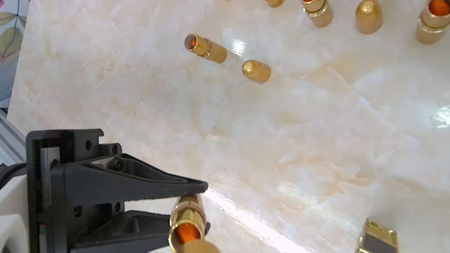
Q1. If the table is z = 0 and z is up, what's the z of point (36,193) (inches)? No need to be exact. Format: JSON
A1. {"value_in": 8}

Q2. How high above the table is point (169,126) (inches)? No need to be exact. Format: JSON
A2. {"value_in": 0}

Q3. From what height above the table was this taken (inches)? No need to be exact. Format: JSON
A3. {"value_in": 11}

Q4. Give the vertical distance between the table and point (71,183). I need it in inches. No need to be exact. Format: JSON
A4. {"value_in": 8}

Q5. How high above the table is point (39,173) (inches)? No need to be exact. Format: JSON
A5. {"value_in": 8}

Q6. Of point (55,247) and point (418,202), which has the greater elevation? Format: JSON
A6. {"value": "point (55,247)"}

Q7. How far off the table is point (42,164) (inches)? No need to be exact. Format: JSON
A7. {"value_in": 8}

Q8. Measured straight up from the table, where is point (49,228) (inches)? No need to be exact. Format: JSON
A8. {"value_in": 8}

